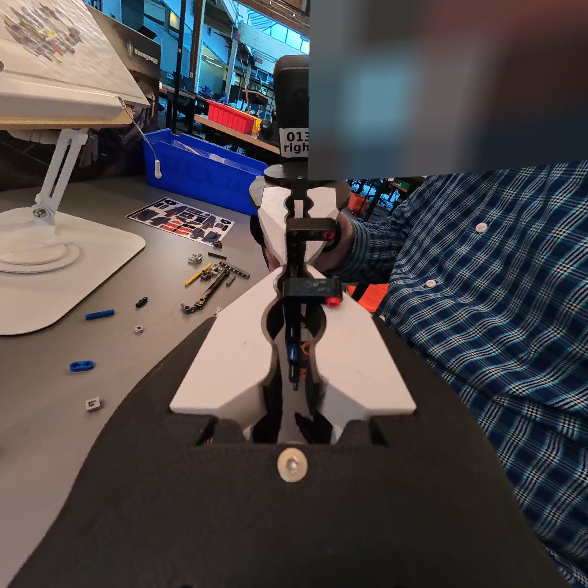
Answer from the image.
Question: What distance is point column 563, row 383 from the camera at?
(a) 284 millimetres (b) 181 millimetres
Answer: b

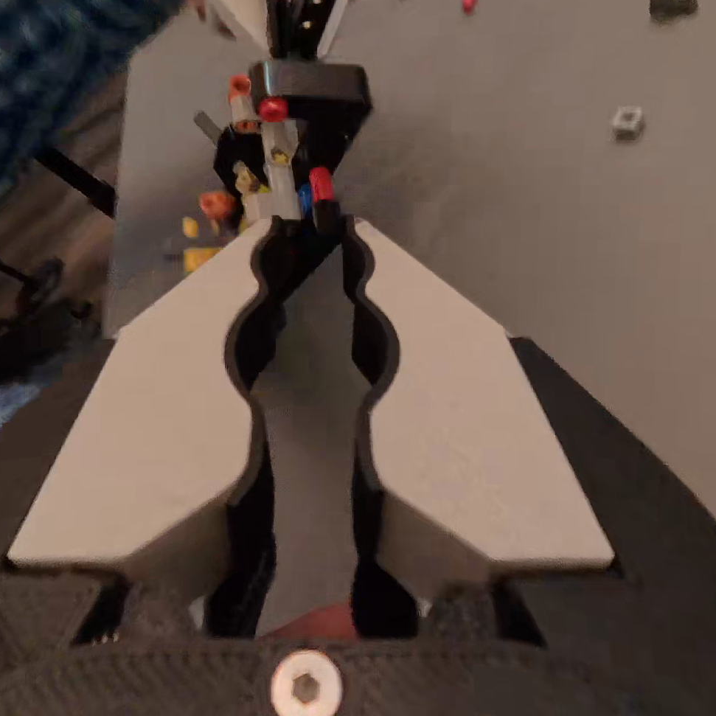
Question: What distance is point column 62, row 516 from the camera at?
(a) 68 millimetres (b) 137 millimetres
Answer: a

